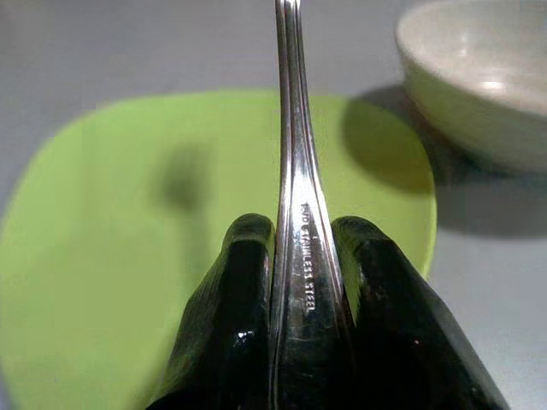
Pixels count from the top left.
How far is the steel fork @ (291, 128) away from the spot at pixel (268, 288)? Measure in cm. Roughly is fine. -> 5 cm
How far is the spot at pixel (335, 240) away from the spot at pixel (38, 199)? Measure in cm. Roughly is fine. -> 16 cm
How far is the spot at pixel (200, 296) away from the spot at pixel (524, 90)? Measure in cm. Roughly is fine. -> 25 cm
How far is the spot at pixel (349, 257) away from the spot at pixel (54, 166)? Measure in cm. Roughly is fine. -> 18 cm
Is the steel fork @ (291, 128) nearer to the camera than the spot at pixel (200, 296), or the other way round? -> The spot at pixel (200, 296)
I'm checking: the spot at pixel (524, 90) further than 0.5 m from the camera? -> No
